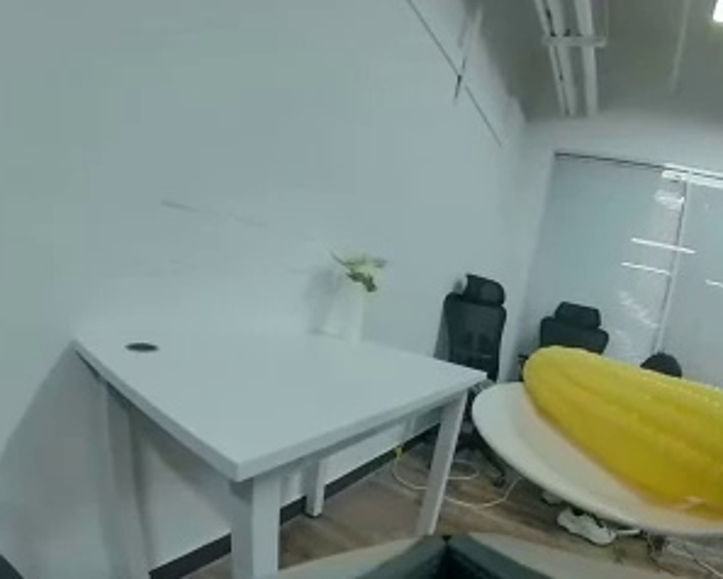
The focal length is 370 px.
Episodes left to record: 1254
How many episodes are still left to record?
There are 1254 episodes left to record.

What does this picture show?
It shows an office-like room with a white desk against a wall, a vase of flowers, black chairs and a big yellow inflatable on a round white table.

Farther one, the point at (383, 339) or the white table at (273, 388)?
point at (383, 339)

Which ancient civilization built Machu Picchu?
Machu Picchu was built by the Inca.

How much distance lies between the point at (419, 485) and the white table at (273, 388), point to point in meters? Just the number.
1.54

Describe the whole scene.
A white desk stands against a pale wall with a white vase of flowers on it. To the right, a large yellow inflatable object rests on a rounded white table, with black office chairs behind it. The floor looks like wood, with some white cables lying on it, and there are glass panels at the back.

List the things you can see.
White desk, vase with flowers, black office chairs, round white table, yellow inflatable, cables, glass panels

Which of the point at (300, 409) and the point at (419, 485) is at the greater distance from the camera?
point at (419, 485)

